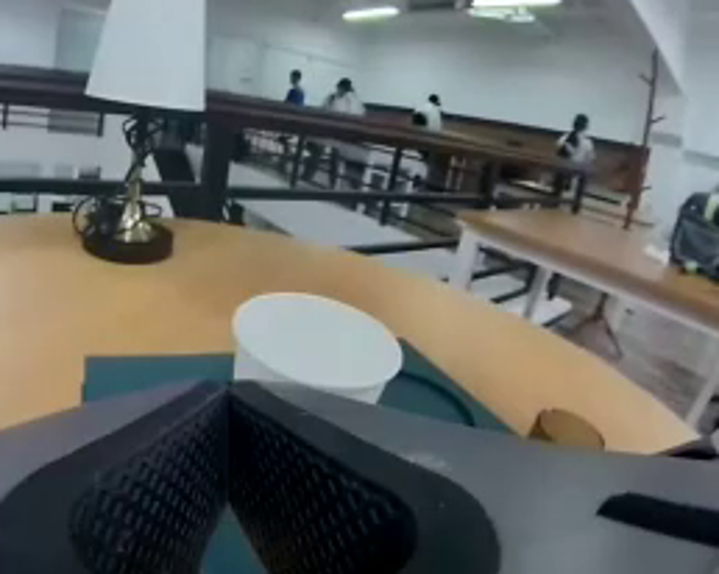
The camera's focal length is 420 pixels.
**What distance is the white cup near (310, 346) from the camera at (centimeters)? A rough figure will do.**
18 centimeters

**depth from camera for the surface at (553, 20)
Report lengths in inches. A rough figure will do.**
199 inches

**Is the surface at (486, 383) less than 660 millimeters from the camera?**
Yes

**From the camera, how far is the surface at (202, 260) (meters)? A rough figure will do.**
0.55 meters

